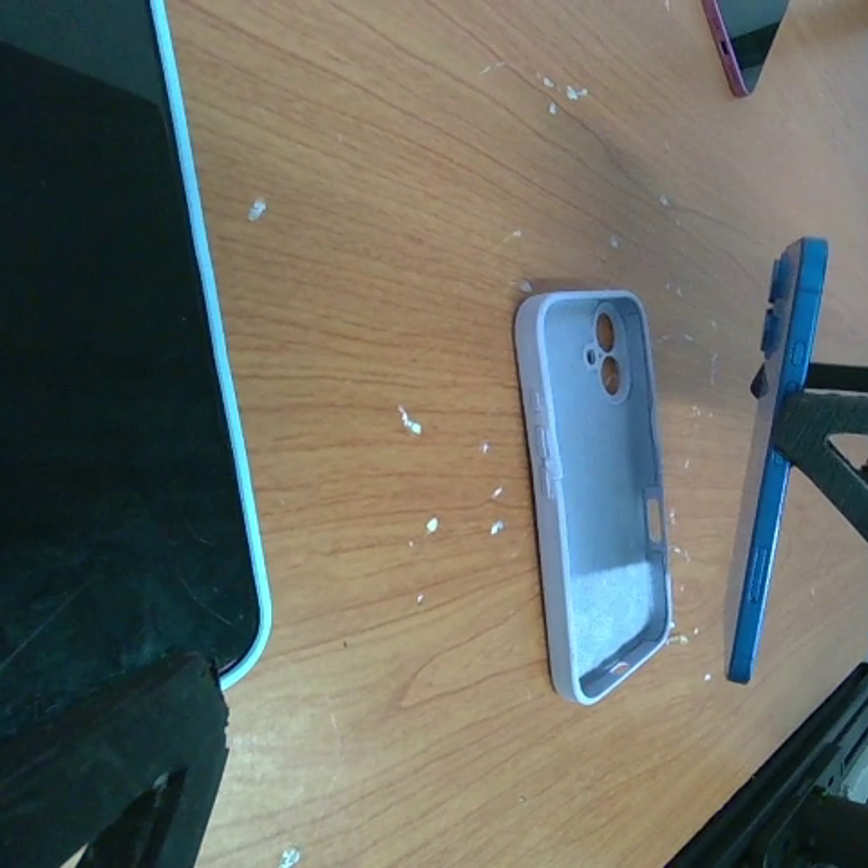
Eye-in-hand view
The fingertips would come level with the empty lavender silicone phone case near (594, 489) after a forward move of 0.171 m.
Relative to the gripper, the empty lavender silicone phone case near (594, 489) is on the right.
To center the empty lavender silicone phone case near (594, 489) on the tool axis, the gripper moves 0.017 m to the right and 0.063 m down.
